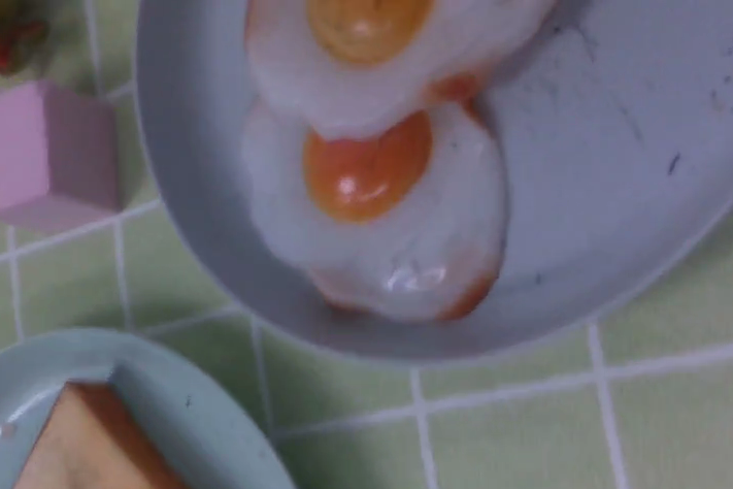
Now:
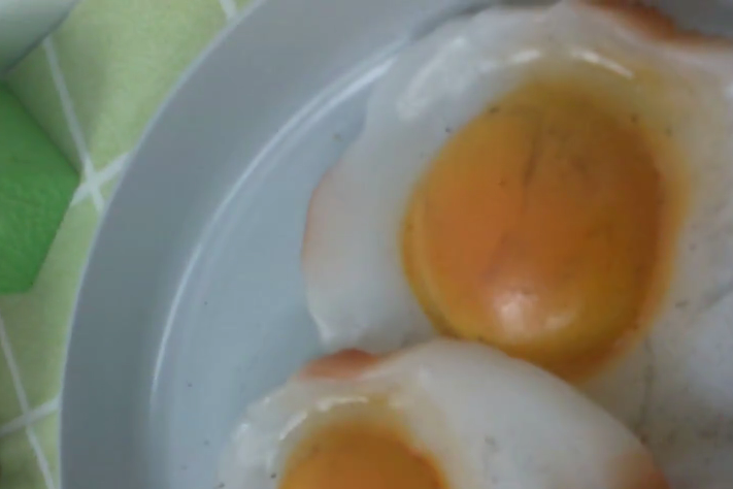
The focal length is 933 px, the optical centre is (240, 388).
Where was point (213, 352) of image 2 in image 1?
out of view
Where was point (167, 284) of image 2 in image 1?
out of view
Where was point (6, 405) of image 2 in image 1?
out of view
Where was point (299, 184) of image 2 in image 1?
out of view
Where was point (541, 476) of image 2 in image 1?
out of view
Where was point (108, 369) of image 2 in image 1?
out of view
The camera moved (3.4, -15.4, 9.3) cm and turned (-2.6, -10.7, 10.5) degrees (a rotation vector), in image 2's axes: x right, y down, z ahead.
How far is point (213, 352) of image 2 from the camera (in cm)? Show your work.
In image 1: out of view, so can't triangulate
Depth ≈ 18.2 cm
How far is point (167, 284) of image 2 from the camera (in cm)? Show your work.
In image 1: out of view, so can't triangulate
Depth ≈ 18.3 cm
